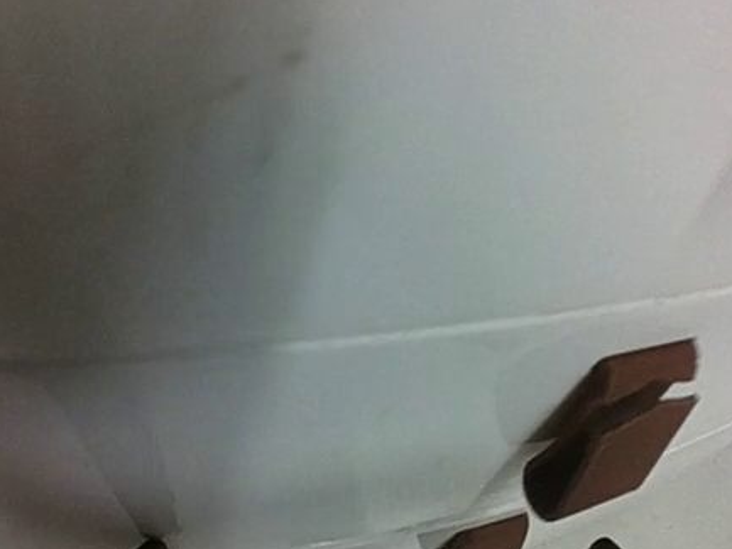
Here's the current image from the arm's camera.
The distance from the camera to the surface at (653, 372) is 0.079 metres.
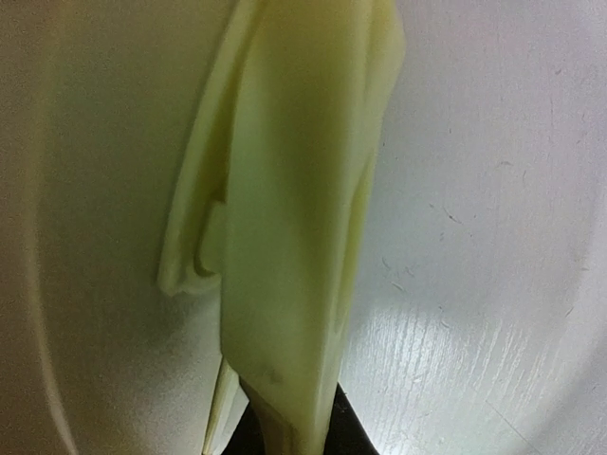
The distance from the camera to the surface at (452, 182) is 0.093 metres.
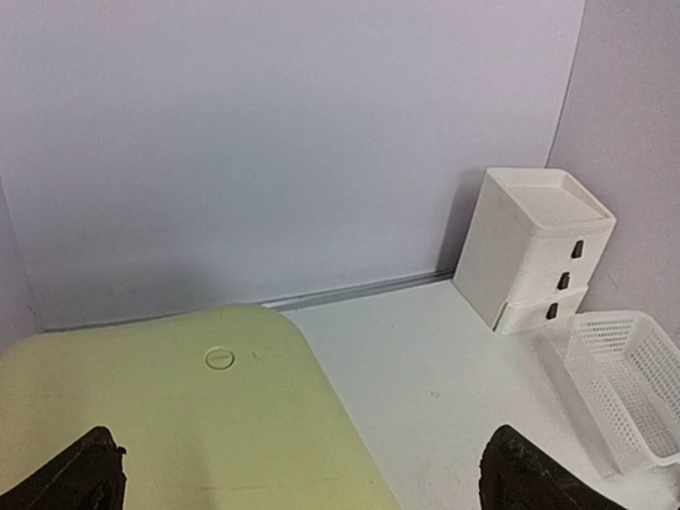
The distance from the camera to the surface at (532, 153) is 0.939 metres.
